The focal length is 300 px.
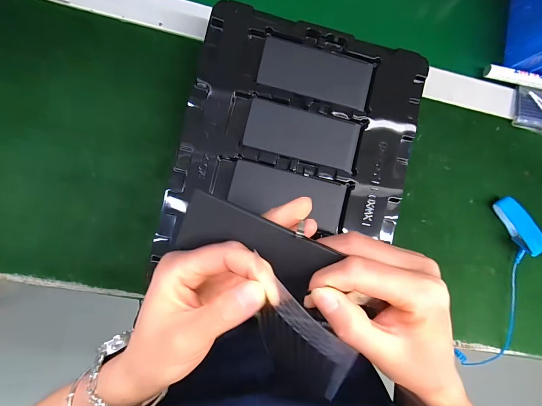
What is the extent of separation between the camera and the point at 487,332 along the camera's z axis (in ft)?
1.24

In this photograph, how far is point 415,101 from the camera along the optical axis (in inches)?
11.75

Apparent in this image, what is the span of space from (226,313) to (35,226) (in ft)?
0.91

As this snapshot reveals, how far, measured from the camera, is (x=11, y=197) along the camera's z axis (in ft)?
1.04

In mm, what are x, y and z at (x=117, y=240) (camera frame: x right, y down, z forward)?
(-168, 41, 329)

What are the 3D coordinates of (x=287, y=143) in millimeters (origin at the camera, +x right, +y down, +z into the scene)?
(16, -58, 291)

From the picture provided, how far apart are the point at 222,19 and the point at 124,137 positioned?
0.535 feet

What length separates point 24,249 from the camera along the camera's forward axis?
1.034 ft

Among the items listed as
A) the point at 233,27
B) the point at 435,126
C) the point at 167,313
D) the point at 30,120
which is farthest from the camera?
the point at 435,126

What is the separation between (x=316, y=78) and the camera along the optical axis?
294 millimetres

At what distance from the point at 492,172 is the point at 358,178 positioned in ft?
0.72

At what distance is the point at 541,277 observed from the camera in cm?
39.3

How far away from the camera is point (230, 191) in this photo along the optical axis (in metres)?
0.28

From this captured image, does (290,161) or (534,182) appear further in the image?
(534,182)

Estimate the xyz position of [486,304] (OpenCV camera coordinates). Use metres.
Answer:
(0.270, 0.127, 0.375)

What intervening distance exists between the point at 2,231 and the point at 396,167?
40.9 centimetres

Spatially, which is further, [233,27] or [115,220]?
[115,220]

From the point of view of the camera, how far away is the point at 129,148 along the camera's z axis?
1.099 feet

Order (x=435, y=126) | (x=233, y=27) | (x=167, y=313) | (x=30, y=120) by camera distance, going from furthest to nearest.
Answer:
1. (x=435, y=126)
2. (x=30, y=120)
3. (x=233, y=27)
4. (x=167, y=313)

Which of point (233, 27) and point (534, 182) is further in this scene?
point (534, 182)

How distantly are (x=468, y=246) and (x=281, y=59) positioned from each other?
31.8cm

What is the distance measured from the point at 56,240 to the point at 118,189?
0.08 metres

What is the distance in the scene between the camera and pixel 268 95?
11.41 inches
